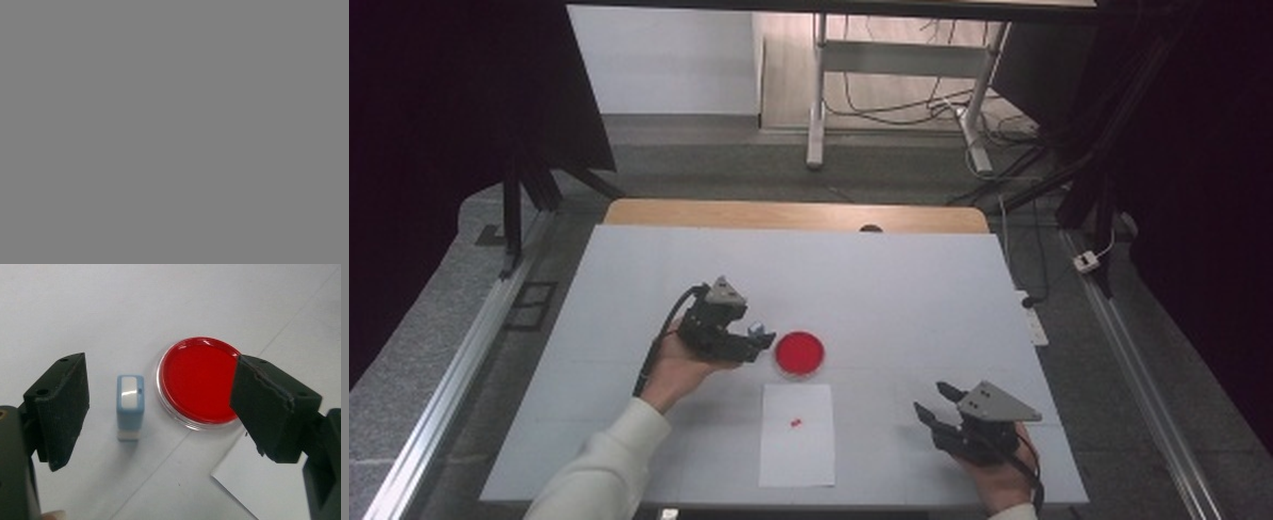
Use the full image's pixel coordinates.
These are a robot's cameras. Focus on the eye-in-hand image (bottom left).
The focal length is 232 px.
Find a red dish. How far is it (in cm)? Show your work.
Position in the image: (196, 384)
Endpoints: (195, 430), (198, 336)
Apparent span = sqrt((198 - 195)^2 + (430 - 336)^2) = 94 px
Actual span: about 7.8 cm
Distance = focal length * actual span / apparent span = 232 * 7.8 / 94 = 19.3 cm
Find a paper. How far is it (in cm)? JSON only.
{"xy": [244, 488], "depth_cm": 15.9}
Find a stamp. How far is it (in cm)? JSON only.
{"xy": [130, 405], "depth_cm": 12.0}
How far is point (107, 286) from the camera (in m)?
0.23
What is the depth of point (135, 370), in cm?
19.6
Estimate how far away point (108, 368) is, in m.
0.19
